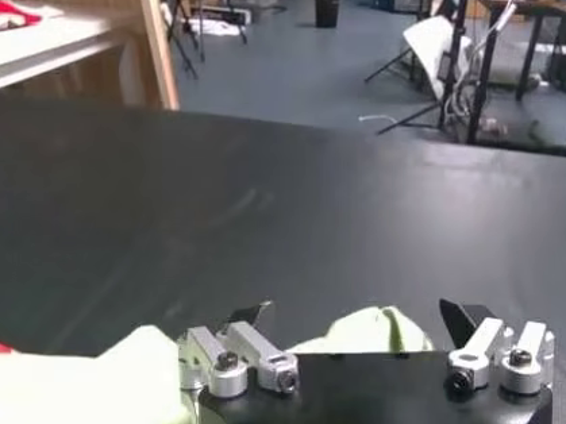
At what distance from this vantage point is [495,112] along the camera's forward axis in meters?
2.678

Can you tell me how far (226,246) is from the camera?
0.332 m

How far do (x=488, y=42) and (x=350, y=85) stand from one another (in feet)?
4.660

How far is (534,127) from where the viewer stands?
8.189 feet

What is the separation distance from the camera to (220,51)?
386.8 cm

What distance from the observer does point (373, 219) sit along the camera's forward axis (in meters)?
0.353

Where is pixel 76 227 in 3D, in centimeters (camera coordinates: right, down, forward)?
(-15.5, 1.2, 35.6)

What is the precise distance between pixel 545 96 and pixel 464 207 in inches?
127.00

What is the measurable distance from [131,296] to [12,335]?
0.064 meters

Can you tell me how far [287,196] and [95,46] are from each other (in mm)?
823

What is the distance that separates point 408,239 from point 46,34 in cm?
88.4

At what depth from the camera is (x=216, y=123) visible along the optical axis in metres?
0.515

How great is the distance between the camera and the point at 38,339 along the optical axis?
10.53 inches

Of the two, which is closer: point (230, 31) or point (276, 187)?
point (276, 187)

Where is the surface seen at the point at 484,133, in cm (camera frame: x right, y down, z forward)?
(113.0, -44.4, 236.7)

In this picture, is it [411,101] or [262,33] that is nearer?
[411,101]

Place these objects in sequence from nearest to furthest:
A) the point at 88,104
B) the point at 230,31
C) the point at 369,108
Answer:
1. the point at 88,104
2. the point at 369,108
3. the point at 230,31

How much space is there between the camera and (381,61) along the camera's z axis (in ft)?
12.078

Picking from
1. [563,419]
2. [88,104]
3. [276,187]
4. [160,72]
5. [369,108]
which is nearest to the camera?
[563,419]

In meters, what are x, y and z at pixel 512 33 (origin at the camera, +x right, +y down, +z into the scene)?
(2.143, -1.674, 3.882)

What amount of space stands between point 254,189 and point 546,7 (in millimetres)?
1637

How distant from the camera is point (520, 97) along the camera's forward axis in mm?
2922

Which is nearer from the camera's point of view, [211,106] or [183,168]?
[183,168]
